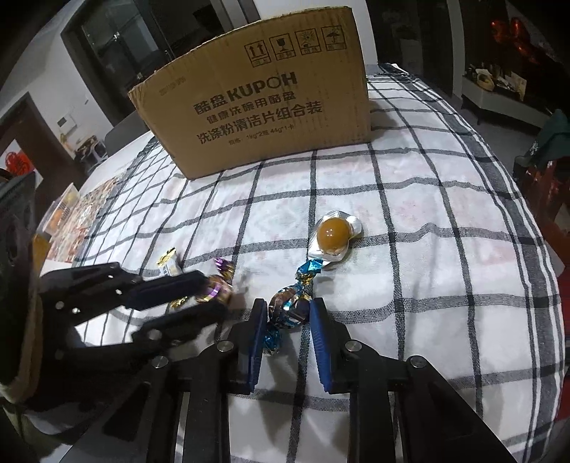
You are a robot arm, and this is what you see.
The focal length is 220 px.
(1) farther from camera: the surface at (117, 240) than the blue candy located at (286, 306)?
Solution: Yes.
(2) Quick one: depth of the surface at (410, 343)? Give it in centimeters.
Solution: 10.4 centimeters.
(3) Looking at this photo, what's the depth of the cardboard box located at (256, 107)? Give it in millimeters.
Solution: 179 millimeters.
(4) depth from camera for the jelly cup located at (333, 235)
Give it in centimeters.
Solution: 14.4 centimeters.
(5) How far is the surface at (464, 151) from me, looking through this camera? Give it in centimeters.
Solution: 16.8 centimeters.
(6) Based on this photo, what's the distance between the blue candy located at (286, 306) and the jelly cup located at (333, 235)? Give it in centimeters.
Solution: 5.7 centimeters.
